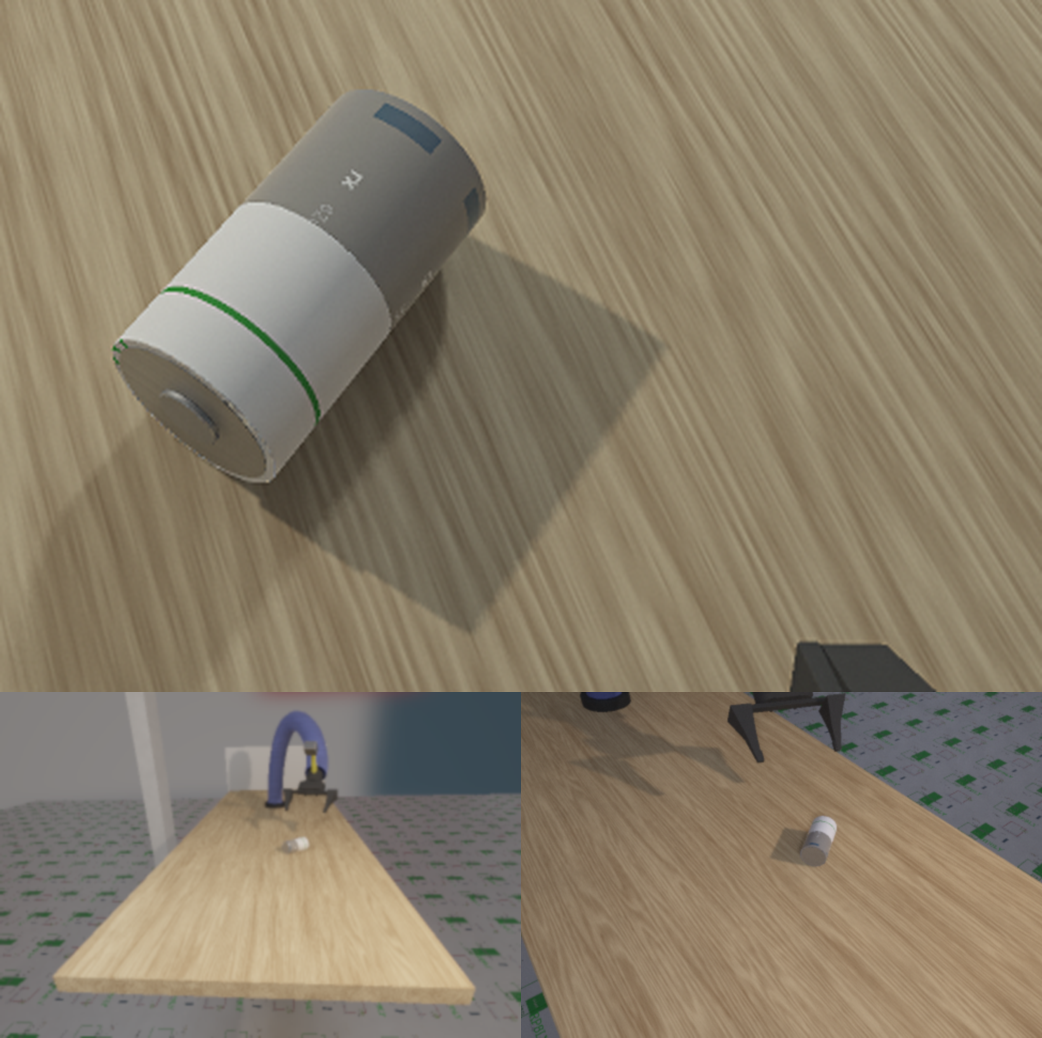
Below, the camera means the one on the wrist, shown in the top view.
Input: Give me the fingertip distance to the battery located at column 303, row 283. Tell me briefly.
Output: 94 mm, roughly.
